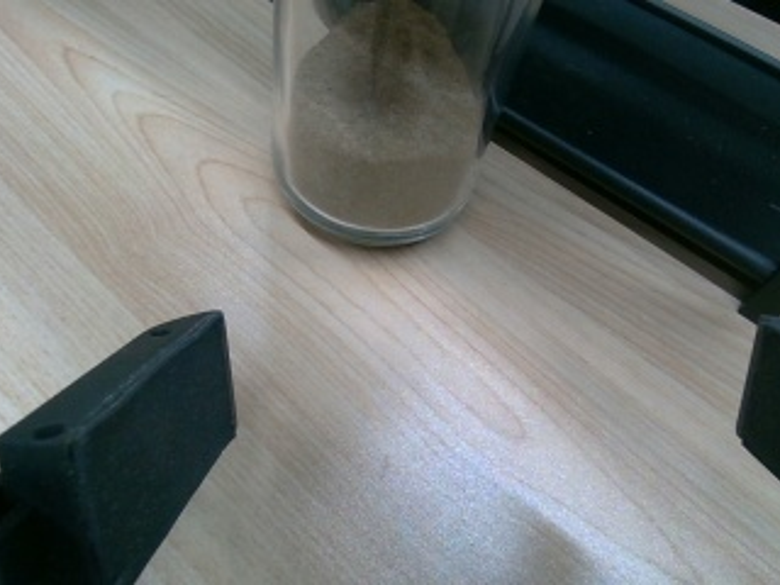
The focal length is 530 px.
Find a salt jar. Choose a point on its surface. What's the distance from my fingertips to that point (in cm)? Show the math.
Where the fingertips would meet: pixel (479, 333), depth ~ 11.2 cm
Salt jar: pixel (393, 67), depth ~ 11.3 cm
Ahead = object depth - fingertip depth = 11.3 - 11.2 = 0.1 cm
Right of the fingertips ~ -1.8 cm
Down from the fingertips ~ -5.7 cm
Total distance = sqrt(ahead**2 + right**2 + down**2) = sqrt(0.1**2 + (-1.8)**2 + (-5.7)**2) = 6.0 cm
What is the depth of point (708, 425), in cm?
14.3
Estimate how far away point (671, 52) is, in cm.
28.4
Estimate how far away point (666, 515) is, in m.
0.123
